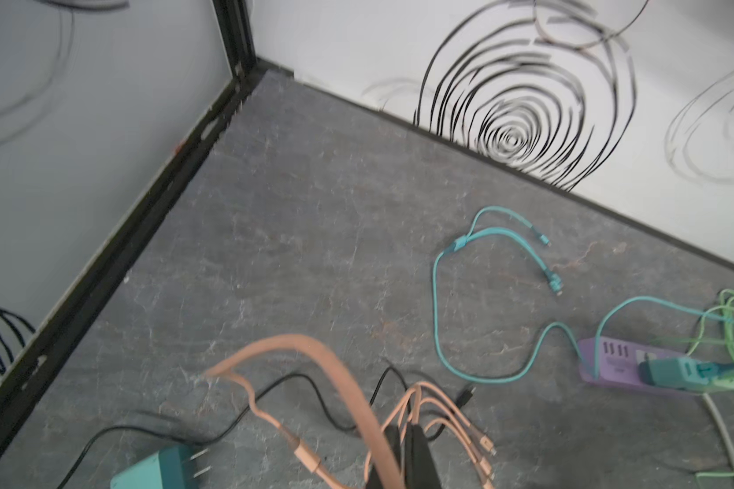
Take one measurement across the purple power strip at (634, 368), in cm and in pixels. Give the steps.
Actual size ≈ 5.6 cm
Endpoints: (631, 389), (638, 343)
Size in pixels = √((638 − 631)² + (389 − 343)²) = 47 px
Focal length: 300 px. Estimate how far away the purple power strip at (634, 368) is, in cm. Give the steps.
Distance from the camera = focal length × actual size / size in pixels = 300 × 5.6 / 47 = 35.7 cm
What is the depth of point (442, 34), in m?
0.394
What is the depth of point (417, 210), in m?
0.406
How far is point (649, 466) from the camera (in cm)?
35.6
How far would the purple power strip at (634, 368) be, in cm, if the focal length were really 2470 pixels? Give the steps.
Distance from the camera = focal length × actual size / size in pixels = 2470 × 5.6 / 47 = 294.3 cm
